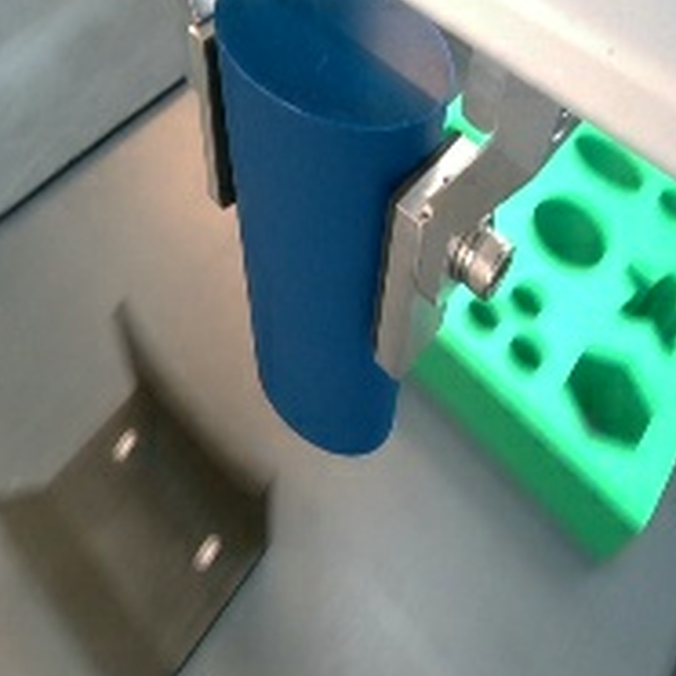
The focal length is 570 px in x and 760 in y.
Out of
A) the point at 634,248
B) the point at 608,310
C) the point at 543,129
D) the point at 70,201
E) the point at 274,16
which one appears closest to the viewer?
the point at 543,129

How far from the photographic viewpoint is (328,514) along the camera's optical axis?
35.7 cm

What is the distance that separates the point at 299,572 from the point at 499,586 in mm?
122

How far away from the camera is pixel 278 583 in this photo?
1.097 ft

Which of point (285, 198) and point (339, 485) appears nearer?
point (285, 198)

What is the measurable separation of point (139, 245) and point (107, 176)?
0.215 feet

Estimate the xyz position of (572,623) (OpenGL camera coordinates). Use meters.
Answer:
(0.140, -0.128, -0.346)

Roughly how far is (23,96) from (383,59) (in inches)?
16.63

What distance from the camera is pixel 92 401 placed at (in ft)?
1.215

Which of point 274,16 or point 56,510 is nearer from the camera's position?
point 274,16

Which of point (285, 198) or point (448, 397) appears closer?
point (285, 198)

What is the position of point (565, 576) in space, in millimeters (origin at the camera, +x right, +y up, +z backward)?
(140, -111, -359)

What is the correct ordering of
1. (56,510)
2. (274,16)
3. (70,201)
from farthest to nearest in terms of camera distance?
(70,201) > (56,510) > (274,16)

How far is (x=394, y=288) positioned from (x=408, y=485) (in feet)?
0.849

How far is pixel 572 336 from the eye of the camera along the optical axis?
14.77 inches

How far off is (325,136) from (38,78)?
0.425 m

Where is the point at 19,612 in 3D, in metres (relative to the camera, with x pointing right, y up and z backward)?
(-0.183, -0.119, -0.308)

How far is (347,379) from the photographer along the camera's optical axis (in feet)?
0.517

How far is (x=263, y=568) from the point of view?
337 millimetres

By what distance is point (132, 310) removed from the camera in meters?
0.406

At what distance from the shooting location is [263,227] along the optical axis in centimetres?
13.5

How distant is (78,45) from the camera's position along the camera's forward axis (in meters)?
0.458

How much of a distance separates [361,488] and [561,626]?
13.3 centimetres
